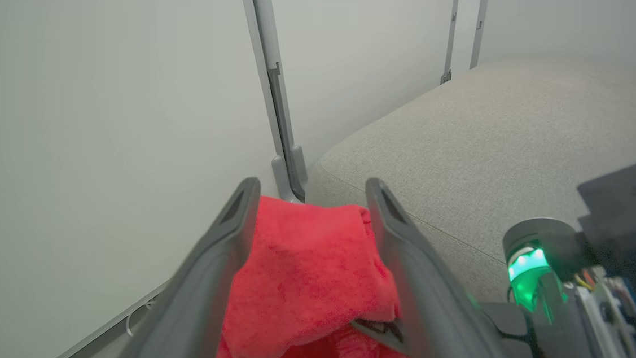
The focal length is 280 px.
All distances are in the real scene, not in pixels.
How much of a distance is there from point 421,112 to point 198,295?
70.1cm

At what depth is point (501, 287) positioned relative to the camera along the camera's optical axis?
339 millimetres

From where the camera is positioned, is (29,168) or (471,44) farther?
(471,44)

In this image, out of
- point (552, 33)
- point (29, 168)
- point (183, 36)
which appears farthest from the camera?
point (552, 33)

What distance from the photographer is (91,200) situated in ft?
1.722

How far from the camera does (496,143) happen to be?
0.501 metres

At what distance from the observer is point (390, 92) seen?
1123 millimetres

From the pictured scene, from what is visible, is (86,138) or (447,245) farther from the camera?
(86,138)

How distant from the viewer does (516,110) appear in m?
0.589

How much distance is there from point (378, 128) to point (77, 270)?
705 millimetres

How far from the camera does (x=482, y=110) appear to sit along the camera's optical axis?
0.611 meters

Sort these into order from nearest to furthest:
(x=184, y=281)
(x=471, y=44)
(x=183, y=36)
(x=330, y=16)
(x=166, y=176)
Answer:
(x=184, y=281) < (x=183, y=36) < (x=166, y=176) < (x=330, y=16) < (x=471, y=44)

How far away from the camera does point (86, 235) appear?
0.540 metres

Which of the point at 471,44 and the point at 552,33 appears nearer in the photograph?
the point at 552,33

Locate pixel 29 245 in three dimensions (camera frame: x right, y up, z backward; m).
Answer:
(-0.515, -0.119, -0.478)

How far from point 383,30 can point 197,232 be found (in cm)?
88.8

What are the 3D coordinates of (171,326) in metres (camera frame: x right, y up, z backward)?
(-0.030, -0.030, -0.058)

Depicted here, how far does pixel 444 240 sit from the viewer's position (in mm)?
393

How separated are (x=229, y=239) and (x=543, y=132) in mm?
641

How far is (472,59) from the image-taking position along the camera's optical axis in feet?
4.256

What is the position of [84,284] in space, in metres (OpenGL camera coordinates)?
(-0.484, -0.219, -0.569)

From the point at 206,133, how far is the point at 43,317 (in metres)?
0.487

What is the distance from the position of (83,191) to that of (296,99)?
0.539 meters
